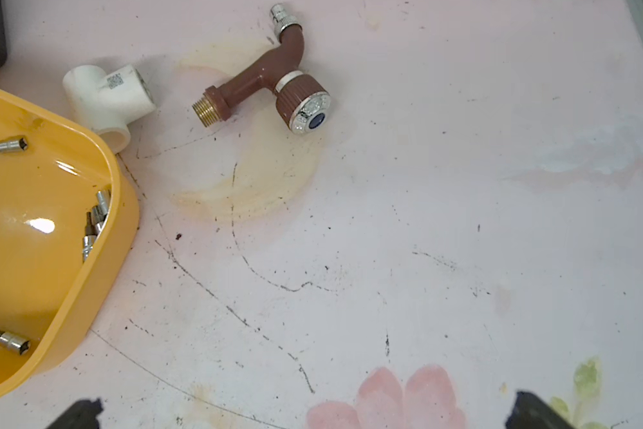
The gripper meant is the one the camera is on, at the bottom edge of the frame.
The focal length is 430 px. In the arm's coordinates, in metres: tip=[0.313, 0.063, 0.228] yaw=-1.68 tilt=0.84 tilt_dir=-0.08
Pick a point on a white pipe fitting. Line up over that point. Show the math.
White pipe fitting: pixel (109, 98)
Going straight down, the gripper lands at: (310, 375)
Gap right in the picture: about -0.148 m
Gap up in the picture: about 0.177 m
Picture right, in the arm's axes = (cos(yaw), sin(yaw)) = (cos(-1.68), sin(-1.68)) = (-0.109, -0.994)
Picture up, in the arm's axes = (-sin(yaw), cos(yaw)) = (0.994, -0.109)
Move = gap right * picture right + gap up * picture up = -0.148 * (-0.109, -0.994) + 0.177 * (0.994, -0.109) = (0.192, 0.128) m
Goal = tip + move = (0.313, 0.063) + (0.192, 0.128) = (0.505, 0.191) m
Distance to move = sqrt(0.192^2 + 0.128^2) = 0.231 m
Already lined up (within 0.02 m)? 0.231 >= 0.02, so no
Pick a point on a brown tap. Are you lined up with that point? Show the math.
Brown tap: pixel (302, 102)
Going straight down, the gripper lands at: (310, 375)
Gap right in the picture: about -0.005 m
Gap up in the picture: about 0.172 m
Picture right, in the arm's axes = (cos(yaw), sin(yaw)) = (cos(-1.68), sin(-1.68)) = (-0.109, -0.994)
Picture up, in the arm's axes = (-sin(yaw), cos(yaw)) = (0.994, -0.109)
Move = gap right * picture right + gap up * picture up = -0.005 * (-0.109, -0.994) + 0.172 * (0.994, -0.109) = (0.172, -0.014) m
Goal = tip + move = (0.313, 0.063) + (0.172, -0.014) = (0.485, 0.049) m
Distance to move = sqrt(0.172^2 + (-0.014)^2) = 0.173 m
Lined up (within 0.02 m)? 0.173 >= 0.02, so no
